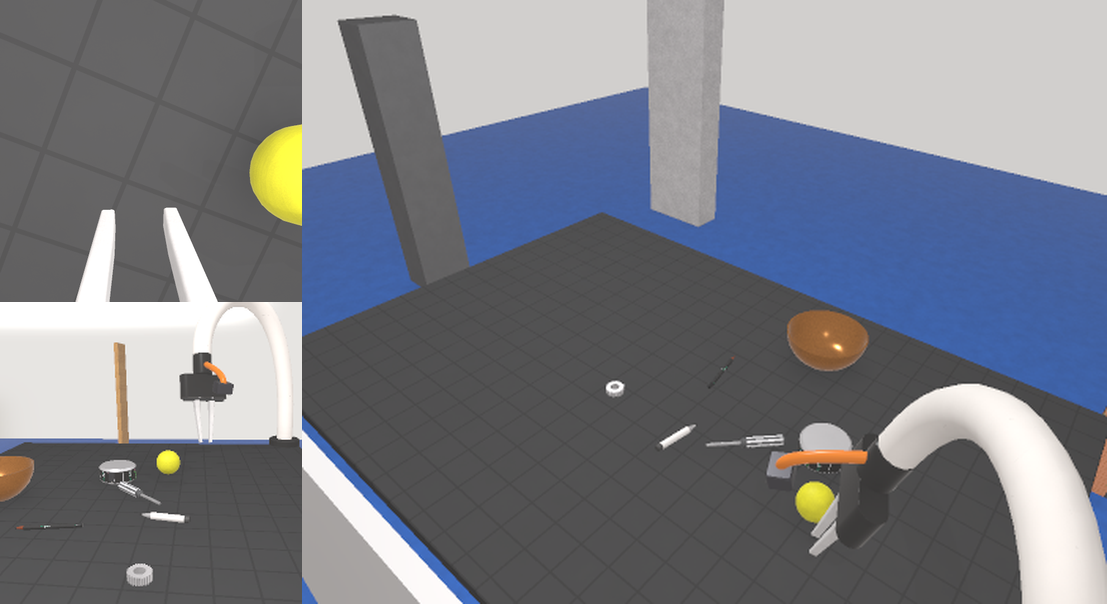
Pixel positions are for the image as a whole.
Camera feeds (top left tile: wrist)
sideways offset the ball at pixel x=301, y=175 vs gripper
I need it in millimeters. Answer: Roughly 81 millimeters right.
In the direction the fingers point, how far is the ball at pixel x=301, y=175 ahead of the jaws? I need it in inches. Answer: 1.0 inches more.
